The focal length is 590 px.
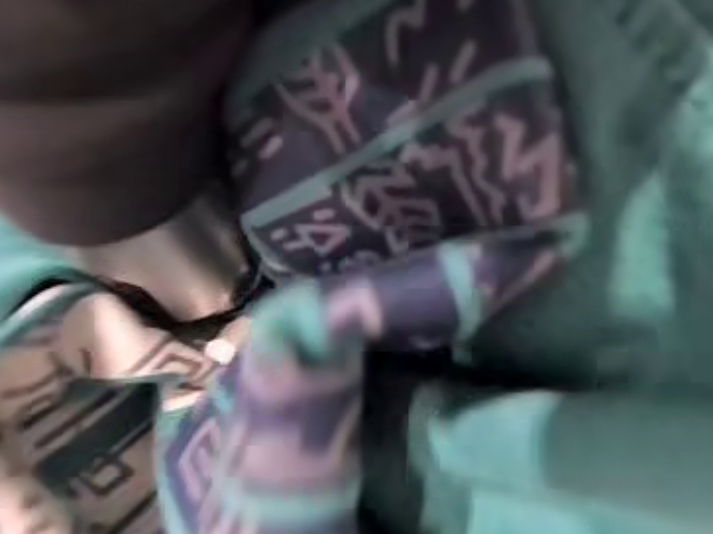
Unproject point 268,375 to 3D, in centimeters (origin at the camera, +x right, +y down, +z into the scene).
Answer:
(-0.9, 1.2, 6.6)

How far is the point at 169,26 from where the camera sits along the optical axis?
0.066 metres

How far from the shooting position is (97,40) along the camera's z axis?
2.49 inches

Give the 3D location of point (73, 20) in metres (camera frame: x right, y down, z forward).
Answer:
(-0.029, -0.025, 0.060)

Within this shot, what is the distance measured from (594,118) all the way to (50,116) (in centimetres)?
6.4

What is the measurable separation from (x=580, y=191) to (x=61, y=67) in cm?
6.1

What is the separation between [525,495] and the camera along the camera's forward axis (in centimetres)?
7.1

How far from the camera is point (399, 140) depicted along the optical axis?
70mm

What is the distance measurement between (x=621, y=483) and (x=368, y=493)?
31 millimetres

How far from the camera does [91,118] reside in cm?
7.1

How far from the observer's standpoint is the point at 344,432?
66 millimetres

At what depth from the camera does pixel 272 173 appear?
0.246ft

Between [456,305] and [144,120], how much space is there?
1.72 inches

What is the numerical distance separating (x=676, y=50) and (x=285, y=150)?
4.8cm

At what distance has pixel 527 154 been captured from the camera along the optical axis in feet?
0.218

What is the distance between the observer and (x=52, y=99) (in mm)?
69

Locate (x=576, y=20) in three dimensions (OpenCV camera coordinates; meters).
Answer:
(0.027, -0.030, 0.069)
